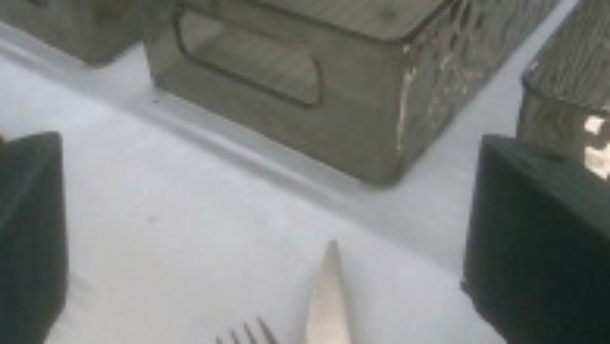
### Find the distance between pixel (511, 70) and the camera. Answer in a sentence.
The range from the camera to pixel (511, 70) is 36.8 centimetres.

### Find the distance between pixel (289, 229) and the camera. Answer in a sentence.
The range from the camera to pixel (289, 229) is 29.0 centimetres.

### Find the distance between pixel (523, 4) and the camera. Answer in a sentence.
The range from the camera to pixel (523, 4) is 35.8 centimetres.

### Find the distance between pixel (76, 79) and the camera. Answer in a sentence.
The range from the camera to pixel (76, 79) is 37.5 centimetres.

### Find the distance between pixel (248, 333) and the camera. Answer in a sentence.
The range from the camera to pixel (248, 333) is 23.1 centimetres.

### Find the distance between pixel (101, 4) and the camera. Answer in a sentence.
The range from the camera to pixel (101, 4) is 36.2 centimetres.

